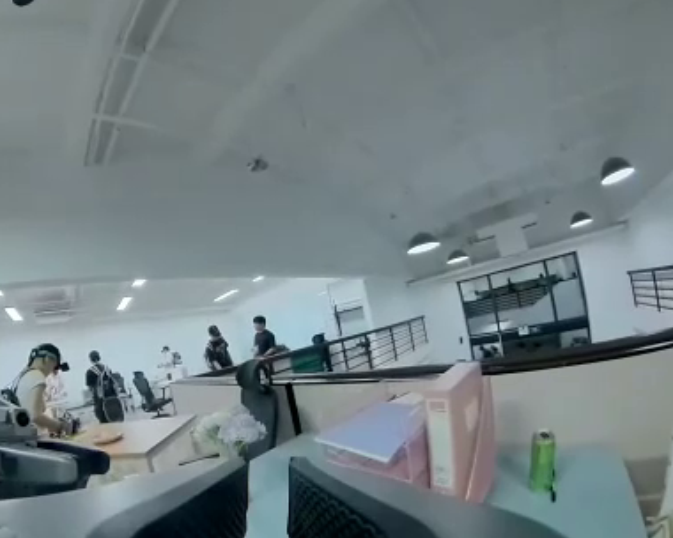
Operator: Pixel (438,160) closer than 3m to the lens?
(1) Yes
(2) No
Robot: (2) No
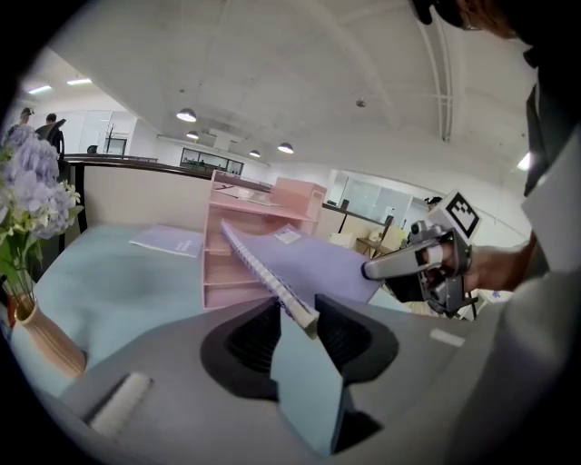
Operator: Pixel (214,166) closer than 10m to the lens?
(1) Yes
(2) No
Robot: (1) Yes
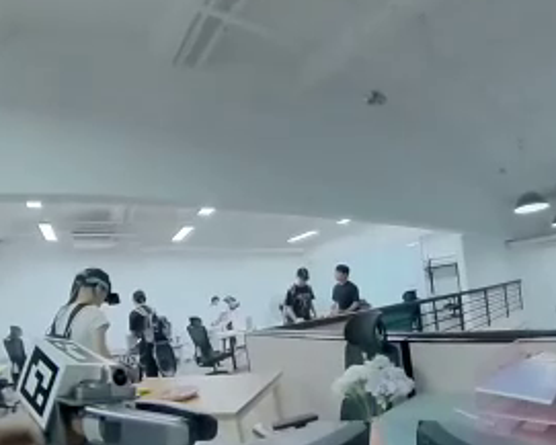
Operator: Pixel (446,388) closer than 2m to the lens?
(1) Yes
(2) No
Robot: (1) Yes
